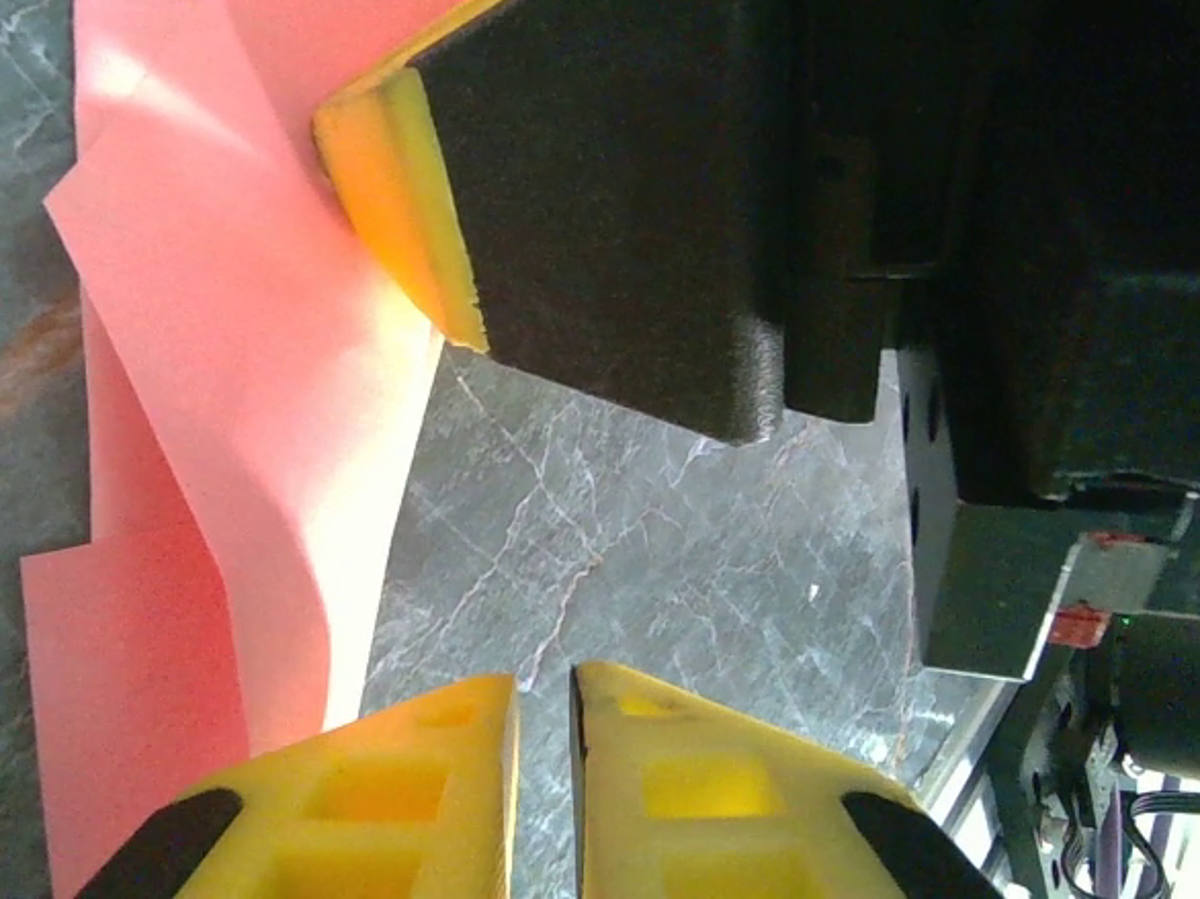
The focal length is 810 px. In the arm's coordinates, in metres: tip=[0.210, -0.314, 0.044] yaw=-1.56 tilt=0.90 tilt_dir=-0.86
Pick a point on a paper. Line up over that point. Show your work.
Paper: pixel (238, 367)
Spot straight below the gripper: (388, 661)
Offset right in the picture ≈ -0.024 m
Offset up in the picture ≈ 0.041 m
Picture right, in the arm's axes = (cos(yaw), sin(yaw)) = (cos(-1.56), sin(-1.56)) = (0.011, -1.000)
Picture up, in the arm's axes = (-sin(yaw), cos(yaw)) = (1.000, 0.011)
Move = offset right * picture right + offset up * picture up = -0.024 * (0.011, -1.000) + 0.041 * (1.000, 0.011) = (0.041, 0.024) m
Goal = tip + move = (0.210, -0.314) + (0.041, 0.024) = (0.251, -0.290) m
Length of the move = sqrt(0.041^2 + 0.024^2) = 0.048 m
Lined up already (within 0.02 m)? 0.048 >= 0.02, so no
